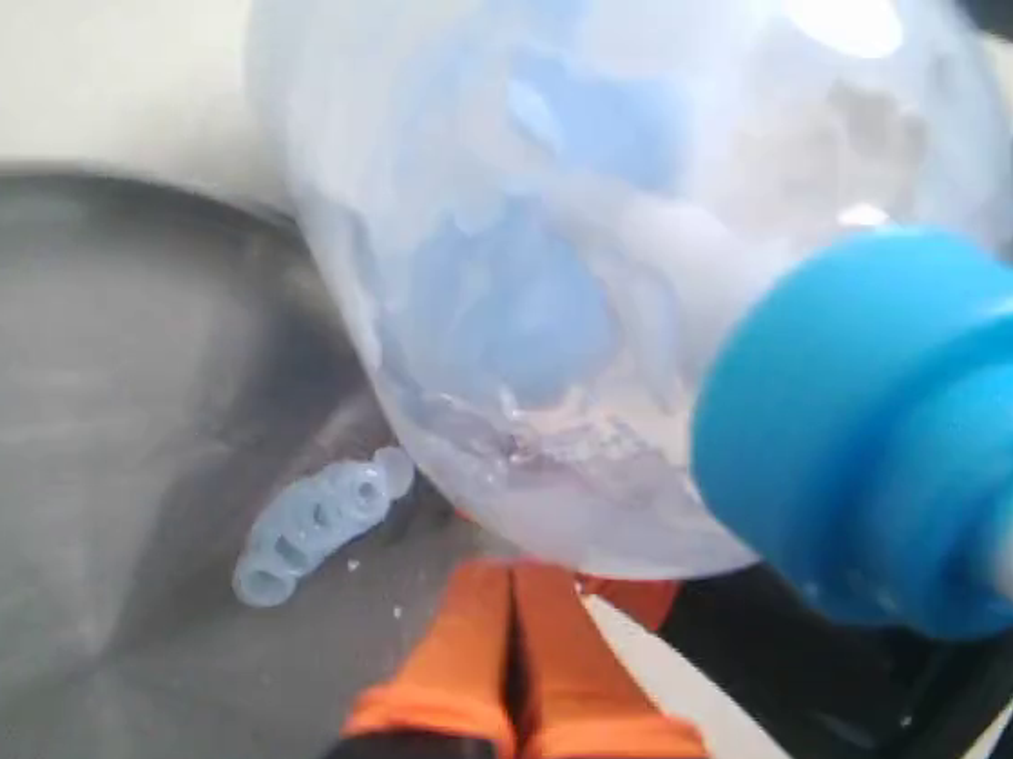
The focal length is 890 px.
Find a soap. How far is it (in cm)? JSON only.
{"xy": [316, 524], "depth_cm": 26.3}
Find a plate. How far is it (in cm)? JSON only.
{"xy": [95, 451], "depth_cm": 24.6}
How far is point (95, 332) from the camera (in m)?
0.245
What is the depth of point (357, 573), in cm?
26.7
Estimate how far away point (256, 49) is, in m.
0.251
